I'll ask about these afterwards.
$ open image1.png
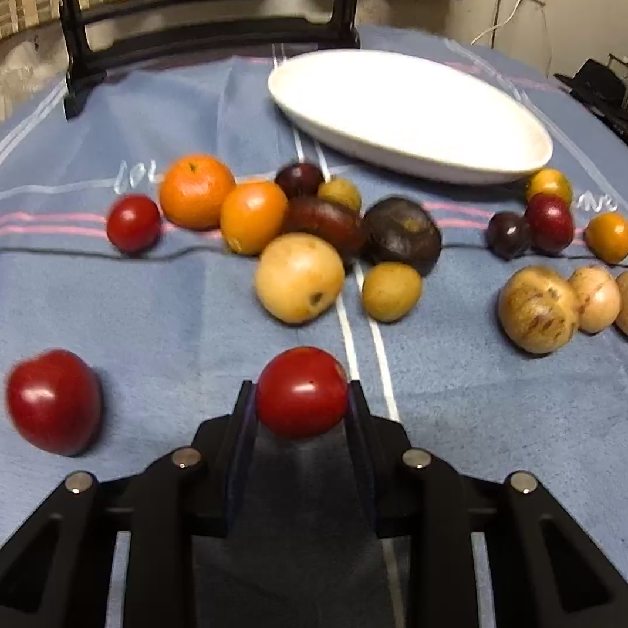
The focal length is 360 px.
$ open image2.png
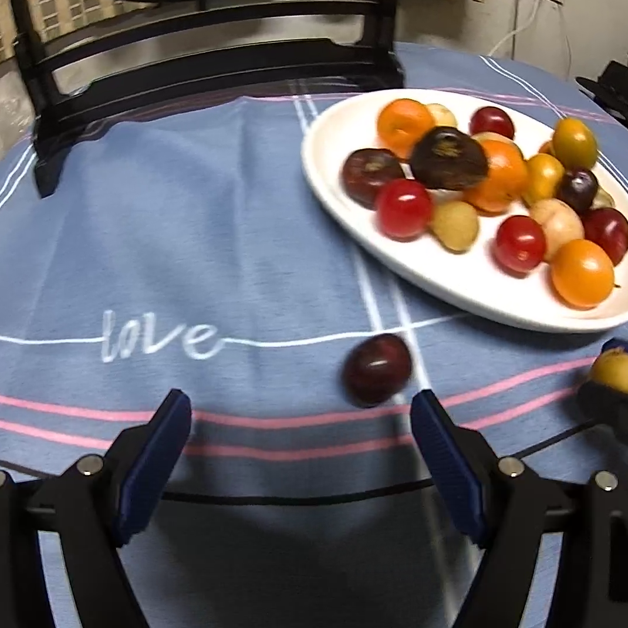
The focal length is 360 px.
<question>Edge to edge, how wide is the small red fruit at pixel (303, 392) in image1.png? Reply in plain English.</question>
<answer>28 mm wide.</answer>
